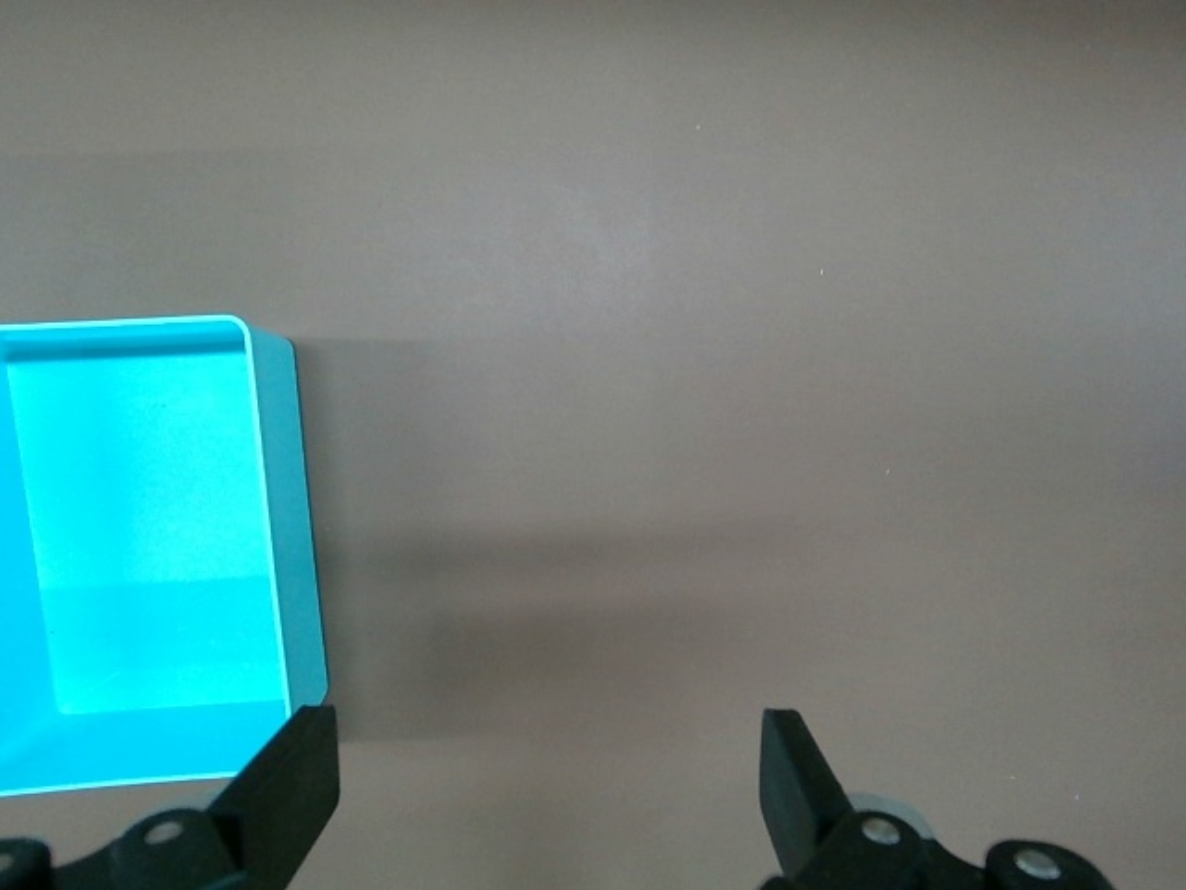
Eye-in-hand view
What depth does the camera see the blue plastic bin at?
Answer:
Roughly 58.4 centimetres.
